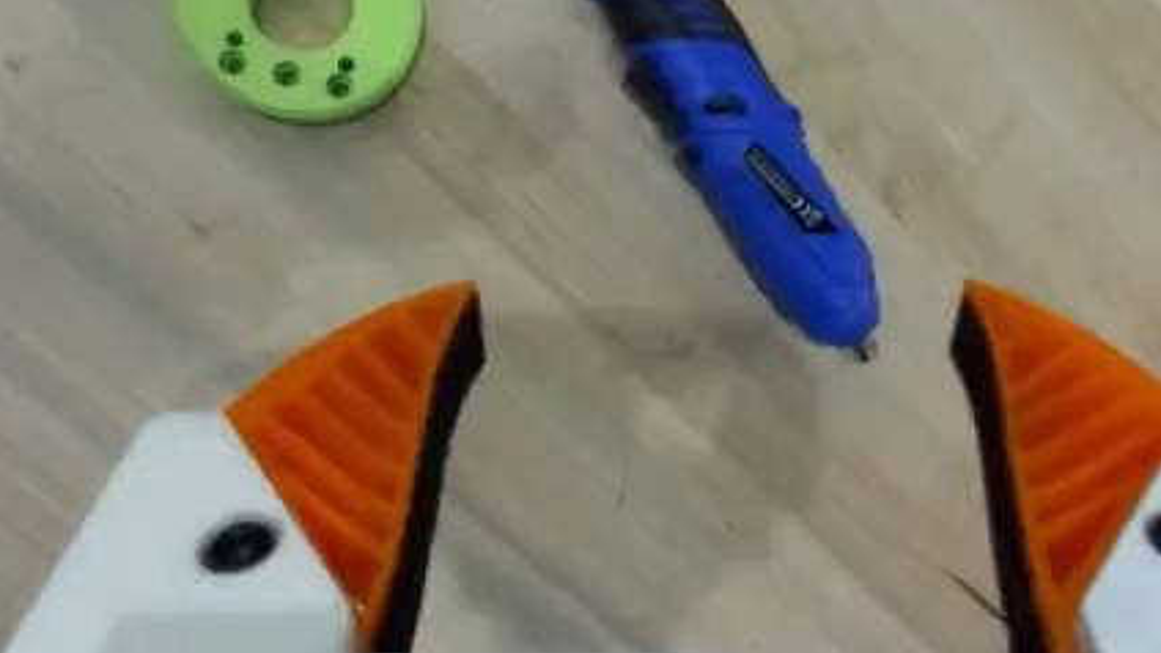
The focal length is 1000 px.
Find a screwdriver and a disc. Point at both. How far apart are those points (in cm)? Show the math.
Screwdriver: pixel (723, 130), depth ≈ 40.4 cm
Disc: pixel (295, 1), depth ≈ 39.3 cm
Difference across the image ≈ 17.5 cm
Depth difference = 40.4 − 39.3 = 1.1 cm
Straight-line distance = √(difference across the image² + depth difference²) = √(17.5² + 1.1²) = 17.5 cm
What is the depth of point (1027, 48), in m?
0.488
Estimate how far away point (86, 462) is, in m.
0.377
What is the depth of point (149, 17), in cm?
38.2
